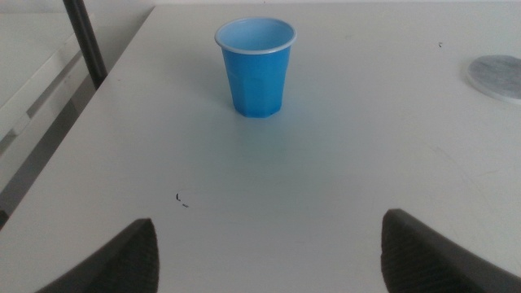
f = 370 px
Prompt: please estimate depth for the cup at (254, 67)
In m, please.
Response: Approx. 0.326m

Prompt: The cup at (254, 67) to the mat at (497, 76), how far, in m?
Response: Approx. 0.276m

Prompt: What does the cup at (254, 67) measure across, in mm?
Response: Approx. 60mm

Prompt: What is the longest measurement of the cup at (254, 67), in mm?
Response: Approx. 95mm

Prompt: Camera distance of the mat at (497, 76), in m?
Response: Approx. 0.405m

